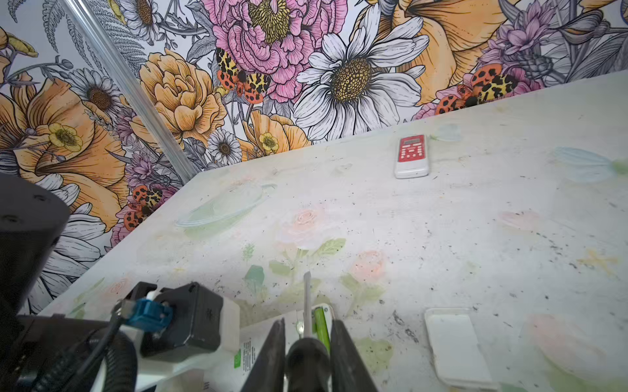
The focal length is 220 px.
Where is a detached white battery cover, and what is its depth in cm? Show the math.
Position in the image: (461, 366)
Opposite edges: (433, 361), (478, 343)
Size in pixels = sqrt((478 - 433)^2 + (361 - 343)^2) = 48 px
Physical size ≈ 3.9 cm
Depth = focal length * physical size / size in pixels = 220 * 3.9 / 48 = 17.9 cm
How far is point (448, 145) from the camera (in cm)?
41.2
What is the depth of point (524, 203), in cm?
26.4
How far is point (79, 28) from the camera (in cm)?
58.2
